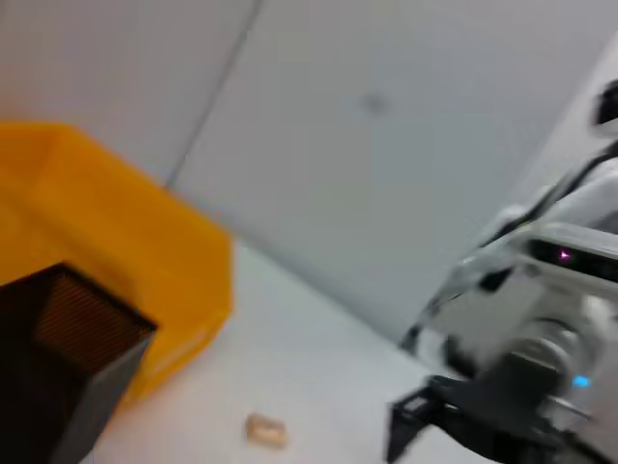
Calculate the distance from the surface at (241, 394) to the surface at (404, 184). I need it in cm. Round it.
about 35 centimeters

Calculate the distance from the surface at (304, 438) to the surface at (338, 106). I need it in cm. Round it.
about 42 centimeters

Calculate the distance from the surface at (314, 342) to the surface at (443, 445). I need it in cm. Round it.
about 20 centimeters

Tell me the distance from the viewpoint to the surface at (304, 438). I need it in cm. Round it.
about 57 centimeters

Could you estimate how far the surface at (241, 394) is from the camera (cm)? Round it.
about 58 centimeters

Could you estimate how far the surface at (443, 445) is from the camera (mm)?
about 706 millimeters

